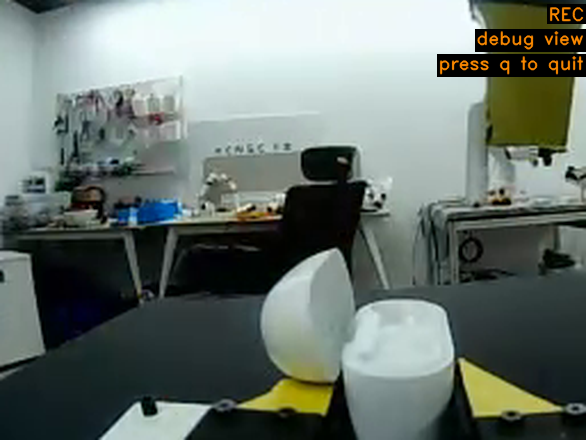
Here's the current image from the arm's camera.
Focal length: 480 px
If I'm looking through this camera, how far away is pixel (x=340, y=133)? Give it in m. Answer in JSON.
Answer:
{"result_m": 3.05}
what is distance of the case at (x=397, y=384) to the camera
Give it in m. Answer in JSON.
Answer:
{"result_m": 0.09}
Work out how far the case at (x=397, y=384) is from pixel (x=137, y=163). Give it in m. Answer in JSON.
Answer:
{"result_m": 3.45}
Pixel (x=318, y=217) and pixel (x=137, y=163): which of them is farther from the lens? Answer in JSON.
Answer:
{"result": "pixel (x=137, y=163)"}
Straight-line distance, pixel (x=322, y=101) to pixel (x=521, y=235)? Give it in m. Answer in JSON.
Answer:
{"result_m": 1.58}
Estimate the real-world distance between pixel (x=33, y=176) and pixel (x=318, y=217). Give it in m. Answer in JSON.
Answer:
{"result_m": 2.57}
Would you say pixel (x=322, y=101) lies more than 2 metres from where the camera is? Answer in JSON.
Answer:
{"result": true}
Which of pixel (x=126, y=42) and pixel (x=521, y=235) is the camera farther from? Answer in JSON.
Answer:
{"result": "pixel (x=126, y=42)"}
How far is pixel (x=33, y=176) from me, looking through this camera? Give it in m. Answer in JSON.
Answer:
{"result_m": 3.39}
